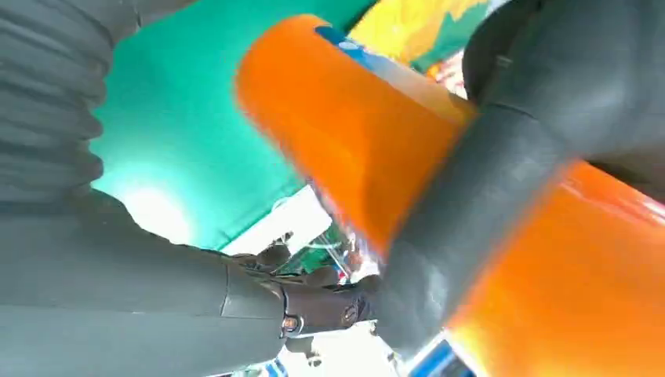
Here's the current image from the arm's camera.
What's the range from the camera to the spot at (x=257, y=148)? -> 23.0in
